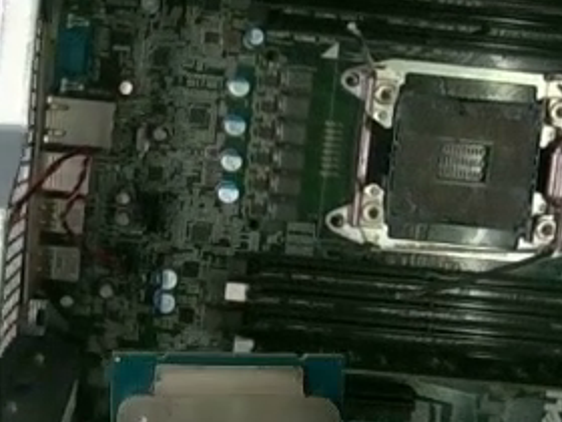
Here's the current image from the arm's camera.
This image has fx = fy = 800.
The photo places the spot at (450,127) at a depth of thirty-two centimetres.
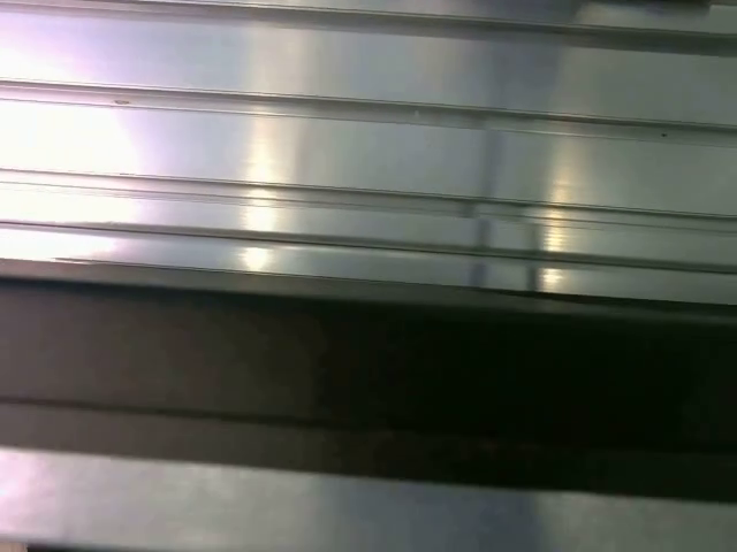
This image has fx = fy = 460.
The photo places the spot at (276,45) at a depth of twenty centimetres.
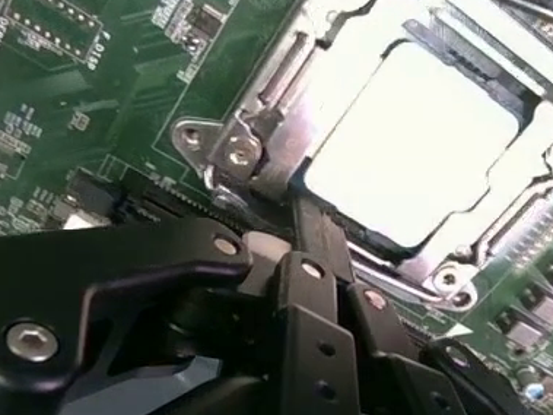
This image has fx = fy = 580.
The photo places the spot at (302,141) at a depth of fourteen centimetres.
